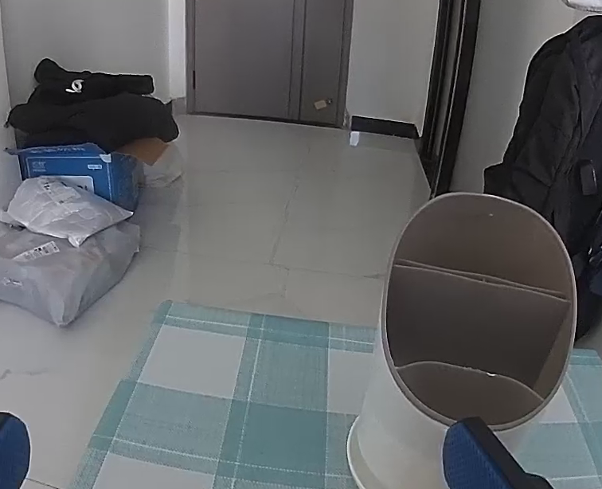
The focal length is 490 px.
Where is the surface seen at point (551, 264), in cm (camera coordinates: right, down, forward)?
(14.5, 0.9, 25.8)

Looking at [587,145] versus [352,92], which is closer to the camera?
[587,145]

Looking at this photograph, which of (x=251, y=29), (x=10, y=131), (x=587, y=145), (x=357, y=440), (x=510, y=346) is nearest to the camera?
(x=510, y=346)

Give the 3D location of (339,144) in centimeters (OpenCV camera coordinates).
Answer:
(18.8, -47.2, 229.8)

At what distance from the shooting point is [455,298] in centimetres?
26.1

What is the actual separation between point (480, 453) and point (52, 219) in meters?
1.208

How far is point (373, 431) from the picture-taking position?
0.874 ft

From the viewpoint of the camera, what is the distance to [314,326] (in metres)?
0.439

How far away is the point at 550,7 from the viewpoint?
30.27 inches

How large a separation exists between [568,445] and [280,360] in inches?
9.93

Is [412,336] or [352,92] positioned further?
[352,92]

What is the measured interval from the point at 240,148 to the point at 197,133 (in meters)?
0.294

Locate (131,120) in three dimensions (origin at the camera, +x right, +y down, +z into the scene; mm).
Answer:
(-457, -349, 1274)

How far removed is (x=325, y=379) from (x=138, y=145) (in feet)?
3.711

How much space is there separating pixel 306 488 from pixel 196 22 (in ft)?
8.195

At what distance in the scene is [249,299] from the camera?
1.164 metres

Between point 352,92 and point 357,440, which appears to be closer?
point 357,440

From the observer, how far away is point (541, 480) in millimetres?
78

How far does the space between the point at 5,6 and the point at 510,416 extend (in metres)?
1.406

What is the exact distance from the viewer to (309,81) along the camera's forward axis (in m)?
2.449

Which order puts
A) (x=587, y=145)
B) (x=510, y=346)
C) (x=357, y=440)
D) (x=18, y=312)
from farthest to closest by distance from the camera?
(x=18, y=312)
(x=587, y=145)
(x=357, y=440)
(x=510, y=346)

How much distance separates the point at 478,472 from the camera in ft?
0.292

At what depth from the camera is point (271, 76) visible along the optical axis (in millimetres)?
2456
